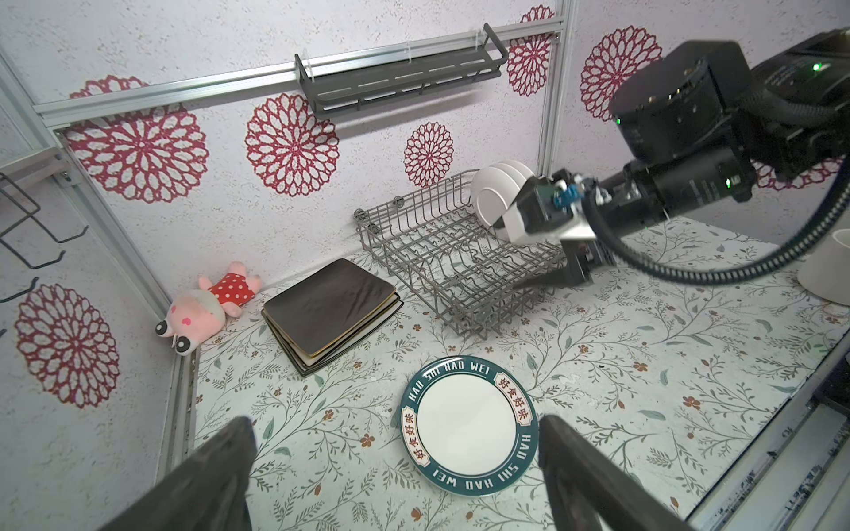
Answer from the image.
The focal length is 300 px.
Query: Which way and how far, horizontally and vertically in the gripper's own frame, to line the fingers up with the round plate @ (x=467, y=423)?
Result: To center the round plate @ (x=467, y=423) on the tool axis, the gripper moves 10 cm to the right and 28 cm down.
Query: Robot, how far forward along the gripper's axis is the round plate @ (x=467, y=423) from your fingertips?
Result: The approach-axis offset between the TCP and the round plate @ (x=467, y=423) is 21 cm.
